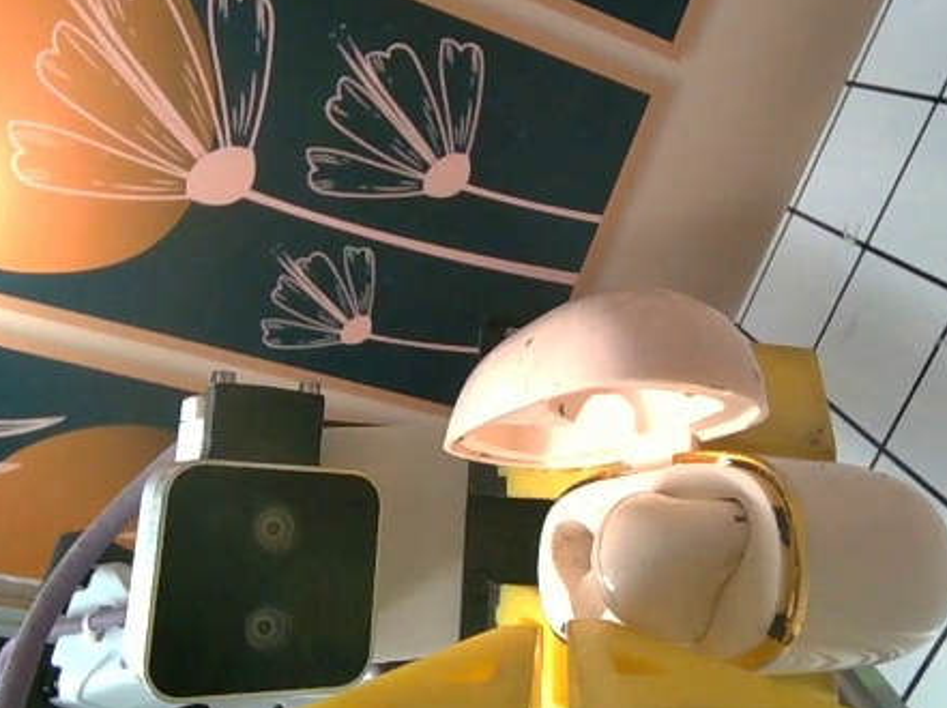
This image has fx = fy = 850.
**Taking the case at 857,569 as the fixed target, in which direction, right or left, must the earbud at 653,561 travel within the frame?**
Right

**Keeping the lid at 600,367 where it is, which way must the case at 857,569 be moved to reach it, right or left?**
Left

**Toward the lid at 600,367, does the case at 857,569 need to move up or down in the image?**
Up

**Hey, if I want the gripper to line up with the earbud at 653,561, should it head down or up in the picture?**
Up

